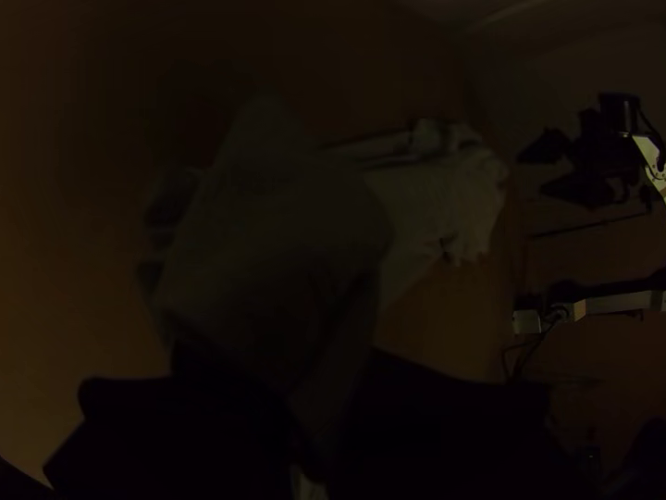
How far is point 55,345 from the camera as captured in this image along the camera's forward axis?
11.4 cm

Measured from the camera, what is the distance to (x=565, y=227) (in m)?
1.19

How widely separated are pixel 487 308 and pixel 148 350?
475 millimetres

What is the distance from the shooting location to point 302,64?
27.2 centimetres

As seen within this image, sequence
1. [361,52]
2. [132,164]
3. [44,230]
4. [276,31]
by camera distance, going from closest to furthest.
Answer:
[44,230] < [132,164] < [276,31] < [361,52]

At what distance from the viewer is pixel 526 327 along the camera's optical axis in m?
0.54

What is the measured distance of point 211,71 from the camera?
0.20 metres

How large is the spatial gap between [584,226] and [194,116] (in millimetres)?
1565

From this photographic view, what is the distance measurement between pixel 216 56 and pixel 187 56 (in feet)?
0.09

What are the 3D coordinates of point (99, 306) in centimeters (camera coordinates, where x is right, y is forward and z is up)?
(-12.5, 13.6, -3.1)

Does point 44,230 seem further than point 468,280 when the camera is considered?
No

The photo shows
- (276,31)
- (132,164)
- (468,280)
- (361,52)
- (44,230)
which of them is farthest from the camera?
(468,280)

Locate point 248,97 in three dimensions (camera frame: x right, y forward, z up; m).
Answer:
(-0.065, 0.224, 0.120)

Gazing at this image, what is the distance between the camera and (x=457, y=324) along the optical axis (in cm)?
38.3

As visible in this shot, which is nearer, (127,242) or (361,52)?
(127,242)

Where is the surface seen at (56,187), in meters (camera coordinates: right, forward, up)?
(-0.153, 0.126, 0.036)

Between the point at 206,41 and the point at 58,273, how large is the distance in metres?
0.20

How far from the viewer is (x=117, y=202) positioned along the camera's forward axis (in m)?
0.15

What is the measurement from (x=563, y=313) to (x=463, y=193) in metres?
0.36

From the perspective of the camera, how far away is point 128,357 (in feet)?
0.47

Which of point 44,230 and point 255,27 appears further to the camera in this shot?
point 255,27

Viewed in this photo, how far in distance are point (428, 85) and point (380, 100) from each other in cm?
18.4

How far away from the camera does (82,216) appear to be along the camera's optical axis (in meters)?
0.14
